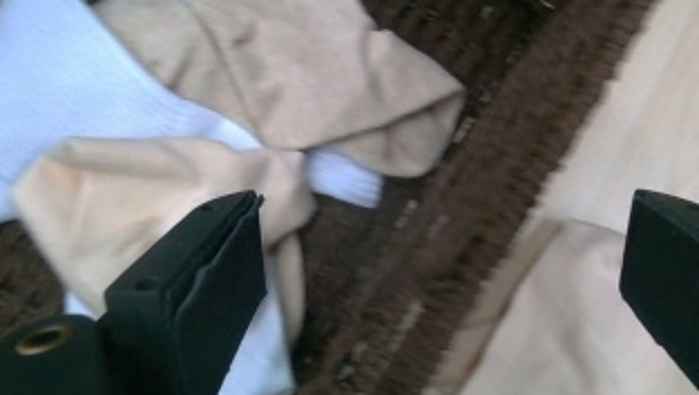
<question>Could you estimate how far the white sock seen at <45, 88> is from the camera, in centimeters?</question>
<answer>18.8</answer>
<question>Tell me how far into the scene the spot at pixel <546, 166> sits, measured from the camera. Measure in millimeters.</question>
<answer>119</answer>
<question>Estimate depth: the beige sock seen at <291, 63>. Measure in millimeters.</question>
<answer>210</answer>
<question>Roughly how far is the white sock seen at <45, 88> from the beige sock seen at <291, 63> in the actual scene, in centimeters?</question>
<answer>9.1</answer>
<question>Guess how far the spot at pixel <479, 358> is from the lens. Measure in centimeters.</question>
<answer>22.5</answer>
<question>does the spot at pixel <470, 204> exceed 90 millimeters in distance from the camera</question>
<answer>yep</answer>
